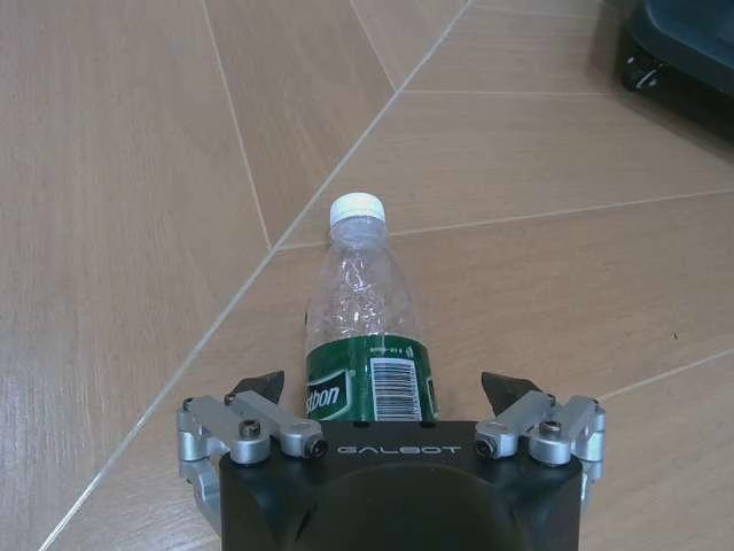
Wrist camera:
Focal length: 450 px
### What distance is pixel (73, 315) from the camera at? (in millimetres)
Roughly 227 mm from the viewpoint.

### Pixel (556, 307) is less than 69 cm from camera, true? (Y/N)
Y

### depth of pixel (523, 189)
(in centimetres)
Roughly 36.5 cm from the viewpoint.

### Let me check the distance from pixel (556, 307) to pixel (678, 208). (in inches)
Roughly 8.0 in.

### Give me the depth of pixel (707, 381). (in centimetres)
31.7 cm or so.

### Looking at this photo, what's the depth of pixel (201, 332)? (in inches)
9.5 in, roughly.

